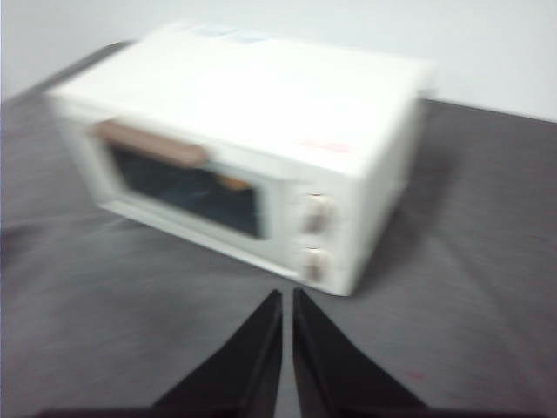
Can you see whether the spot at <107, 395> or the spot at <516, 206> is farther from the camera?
spot at <516, 206>

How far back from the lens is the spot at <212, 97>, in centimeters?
40.2

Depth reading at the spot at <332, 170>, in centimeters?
31.6

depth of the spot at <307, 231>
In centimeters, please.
35.3

